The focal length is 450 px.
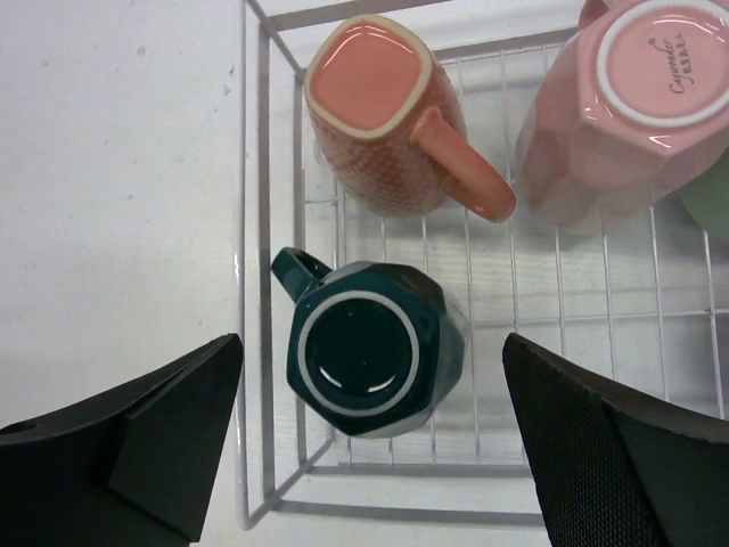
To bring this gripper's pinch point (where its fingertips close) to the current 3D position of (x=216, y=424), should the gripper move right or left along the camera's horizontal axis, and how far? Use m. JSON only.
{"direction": "left", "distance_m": 0.043}

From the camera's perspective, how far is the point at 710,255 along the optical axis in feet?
0.935

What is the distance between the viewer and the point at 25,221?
1.279 feet

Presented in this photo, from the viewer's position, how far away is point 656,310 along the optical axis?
0.290 m

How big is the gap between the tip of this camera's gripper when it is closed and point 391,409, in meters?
0.032

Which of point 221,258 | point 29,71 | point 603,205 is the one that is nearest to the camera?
point 603,205

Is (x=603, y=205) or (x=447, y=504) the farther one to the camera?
(x=447, y=504)

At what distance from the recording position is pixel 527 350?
12.4 cm

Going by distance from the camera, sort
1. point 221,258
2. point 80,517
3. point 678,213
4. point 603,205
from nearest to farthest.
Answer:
point 80,517, point 603,205, point 678,213, point 221,258

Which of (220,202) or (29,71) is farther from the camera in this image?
(29,71)

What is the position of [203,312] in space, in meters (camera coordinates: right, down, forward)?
(-0.134, 0.025, 0.352)

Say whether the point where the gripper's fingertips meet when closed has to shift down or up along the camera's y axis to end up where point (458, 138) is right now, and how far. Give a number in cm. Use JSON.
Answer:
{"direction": "up", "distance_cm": 7.9}

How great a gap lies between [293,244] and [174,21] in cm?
22.2

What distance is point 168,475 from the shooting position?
97 mm

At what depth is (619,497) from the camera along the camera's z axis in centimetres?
7.7

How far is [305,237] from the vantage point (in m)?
0.337

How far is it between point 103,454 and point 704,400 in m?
0.332

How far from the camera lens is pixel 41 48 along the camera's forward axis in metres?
0.398

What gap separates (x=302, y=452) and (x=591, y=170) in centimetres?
22.5

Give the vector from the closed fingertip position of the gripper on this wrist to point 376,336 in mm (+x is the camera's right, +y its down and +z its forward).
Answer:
(2, 3, 16)

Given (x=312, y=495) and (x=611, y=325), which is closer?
(x=611, y=325)

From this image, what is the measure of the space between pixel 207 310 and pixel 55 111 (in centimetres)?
23.3

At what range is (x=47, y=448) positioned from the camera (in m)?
0.062

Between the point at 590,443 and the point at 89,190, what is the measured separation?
42.2 centimetres

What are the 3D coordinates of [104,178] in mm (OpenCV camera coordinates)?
(-229, -87, 377)

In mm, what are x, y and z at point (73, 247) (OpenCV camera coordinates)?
(-256, -28, 378)

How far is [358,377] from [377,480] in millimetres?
189
